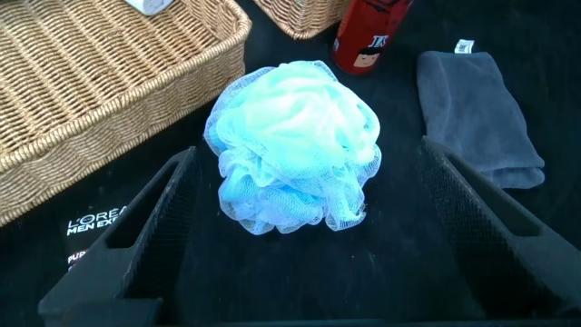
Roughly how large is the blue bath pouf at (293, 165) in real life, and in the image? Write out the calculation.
Physical size ≈ 12.7 cm
Edges: (288, 64), (297, 228)
Size in the image = √((297 - 288)² + (228 - 64)²) = 164 px
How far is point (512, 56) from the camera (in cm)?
40.7
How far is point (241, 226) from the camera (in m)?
0.263
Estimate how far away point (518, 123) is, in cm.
32.3
